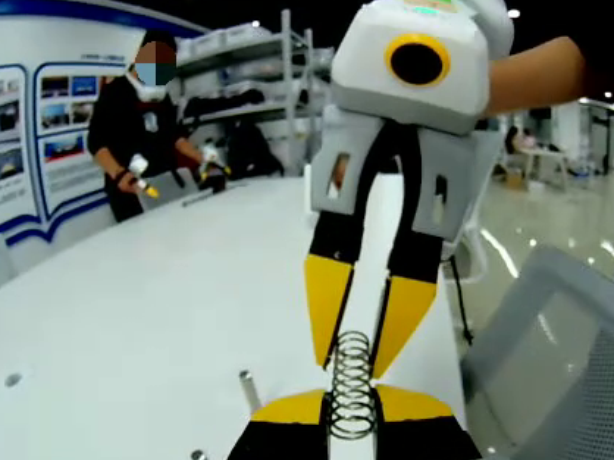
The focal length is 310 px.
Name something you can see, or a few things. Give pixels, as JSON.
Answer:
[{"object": "spring", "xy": [351, 388]}]

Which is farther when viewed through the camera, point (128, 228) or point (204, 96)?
point (204, 96)

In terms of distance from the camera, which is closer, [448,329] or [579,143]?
[448,329]

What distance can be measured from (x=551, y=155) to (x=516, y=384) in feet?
17.65

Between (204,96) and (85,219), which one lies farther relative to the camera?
(204,96)

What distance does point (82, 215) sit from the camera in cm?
194.8

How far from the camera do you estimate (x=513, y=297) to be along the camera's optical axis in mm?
261

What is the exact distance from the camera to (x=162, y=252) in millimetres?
756

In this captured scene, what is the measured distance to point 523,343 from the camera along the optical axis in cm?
23.3

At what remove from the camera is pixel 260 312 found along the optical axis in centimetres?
45.4

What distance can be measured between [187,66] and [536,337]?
3.14 metres

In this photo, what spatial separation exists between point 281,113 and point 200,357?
253.9cm

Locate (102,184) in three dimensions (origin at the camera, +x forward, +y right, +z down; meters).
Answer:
(2.106, -1.662, -0.379)

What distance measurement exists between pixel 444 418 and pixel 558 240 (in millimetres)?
2967

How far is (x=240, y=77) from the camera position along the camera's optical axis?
3.16m

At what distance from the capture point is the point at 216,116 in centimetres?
233.7

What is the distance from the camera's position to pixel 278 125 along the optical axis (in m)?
2.71

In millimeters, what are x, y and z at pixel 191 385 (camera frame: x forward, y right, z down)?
(310, -137, 176)
